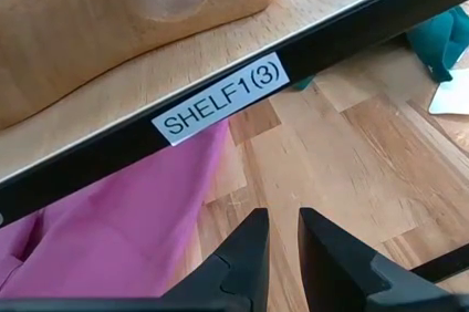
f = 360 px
In the real scene, the printed label @ (222, 96) and the shelf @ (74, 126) are separated by 3.7 cm, point to point.
Measured end to end, the printed label is approximately 3.2 cm.
